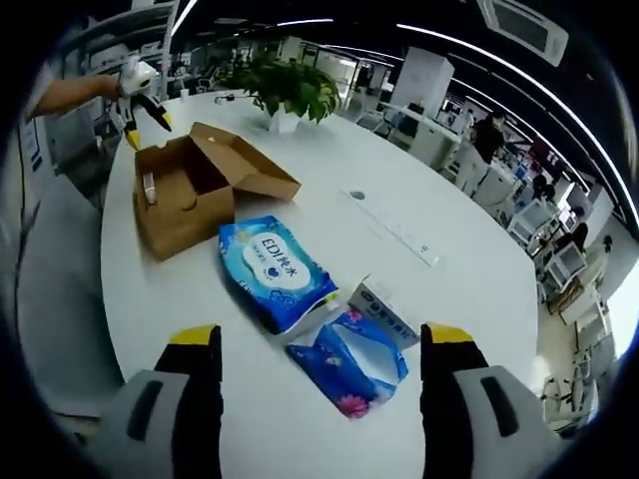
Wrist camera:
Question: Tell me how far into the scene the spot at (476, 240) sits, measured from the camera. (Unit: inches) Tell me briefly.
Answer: Approximately 20.8 in.

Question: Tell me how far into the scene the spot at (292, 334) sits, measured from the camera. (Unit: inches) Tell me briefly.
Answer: Approximately 10.1 in.

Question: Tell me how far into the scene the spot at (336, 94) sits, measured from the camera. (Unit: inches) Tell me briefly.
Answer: Approximately 26.2 in.

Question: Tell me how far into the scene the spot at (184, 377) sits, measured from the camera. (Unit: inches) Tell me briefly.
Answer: Approximately 2.2 in.

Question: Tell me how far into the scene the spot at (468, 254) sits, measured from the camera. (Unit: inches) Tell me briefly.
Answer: Approximately 18.4 in.

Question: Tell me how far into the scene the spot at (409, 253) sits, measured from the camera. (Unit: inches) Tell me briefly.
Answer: Approximately 16.4 in.

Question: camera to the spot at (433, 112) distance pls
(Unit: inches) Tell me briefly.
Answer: Estimated at 170.0 in.

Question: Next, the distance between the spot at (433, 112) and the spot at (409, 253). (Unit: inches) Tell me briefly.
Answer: I get 231.0 in.

